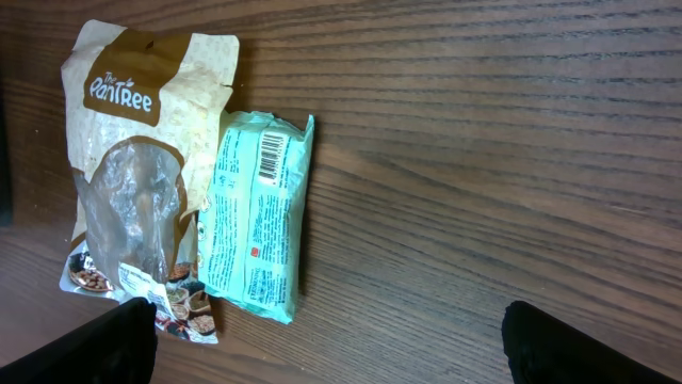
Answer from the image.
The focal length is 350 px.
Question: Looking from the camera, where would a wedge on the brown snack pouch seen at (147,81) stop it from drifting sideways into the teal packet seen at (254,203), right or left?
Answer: right

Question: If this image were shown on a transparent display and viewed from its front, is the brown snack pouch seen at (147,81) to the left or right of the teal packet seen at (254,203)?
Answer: left

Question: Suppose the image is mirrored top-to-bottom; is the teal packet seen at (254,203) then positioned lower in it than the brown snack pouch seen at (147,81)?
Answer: no

